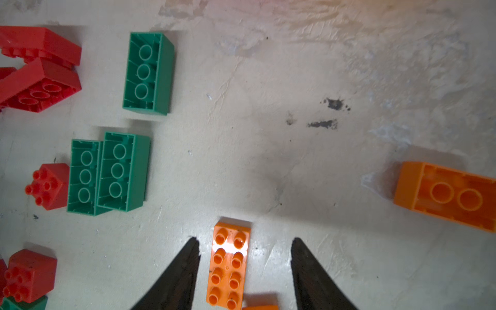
> To slide the orange brick seen at (231, 236) away from the green brick seen at (150, 71), which way should I push it, right or left, from the camera's view?
right
> If the orange brick seen at (231, 236) stays put and the green brick seen at (150, 71) is nudged so they separate, which way is the green brick seen at (150, 71) nudged, right or left, as the camera sees it?
left
> To drag a selection box from the center of the small red plastic brick seen at (49, 187) to the center of the green brick seen at (150, 71) in top-origin pixel coordinates, would the y displacement be positive or negative?
negative
